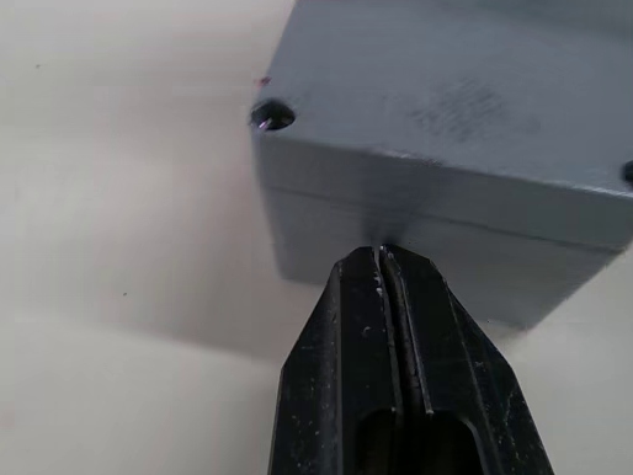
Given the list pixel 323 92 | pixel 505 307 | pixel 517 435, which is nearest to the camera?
pixel 517 435

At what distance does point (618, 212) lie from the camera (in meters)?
0.077

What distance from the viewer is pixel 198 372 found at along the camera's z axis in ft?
0.387

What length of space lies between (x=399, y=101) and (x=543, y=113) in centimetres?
2.6

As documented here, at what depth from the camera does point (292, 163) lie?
8.1 cm

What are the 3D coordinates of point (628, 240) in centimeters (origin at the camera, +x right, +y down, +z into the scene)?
(5.4, 0.1, 8.2)

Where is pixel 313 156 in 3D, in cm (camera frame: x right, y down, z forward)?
(0.0, -1.3, 7.8)

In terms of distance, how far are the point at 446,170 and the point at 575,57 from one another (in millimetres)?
42

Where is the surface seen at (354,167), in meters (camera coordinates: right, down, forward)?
(0.006, -0.011, 0.079)

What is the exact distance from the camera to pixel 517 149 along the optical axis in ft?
0.258

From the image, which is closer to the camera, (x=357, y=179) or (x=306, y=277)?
(x=357, y=179)

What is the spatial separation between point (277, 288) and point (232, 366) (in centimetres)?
2.2

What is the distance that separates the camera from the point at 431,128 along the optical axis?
0.252 feet

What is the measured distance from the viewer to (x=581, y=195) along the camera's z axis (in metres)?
0.076

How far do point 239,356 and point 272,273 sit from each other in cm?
2.3

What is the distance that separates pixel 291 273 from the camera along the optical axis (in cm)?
12.1

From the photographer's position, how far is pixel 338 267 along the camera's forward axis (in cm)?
9.0

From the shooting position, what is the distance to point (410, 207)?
8.5 centimetres

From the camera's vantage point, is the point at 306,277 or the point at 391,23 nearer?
the point at 391,23

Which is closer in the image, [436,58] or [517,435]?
[517,435]

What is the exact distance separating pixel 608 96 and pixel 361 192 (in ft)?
0.161

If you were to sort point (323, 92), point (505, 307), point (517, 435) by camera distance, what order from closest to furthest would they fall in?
point (517, 435), point (323, 92), point (505, 307)

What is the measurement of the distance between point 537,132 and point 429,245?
0.028m
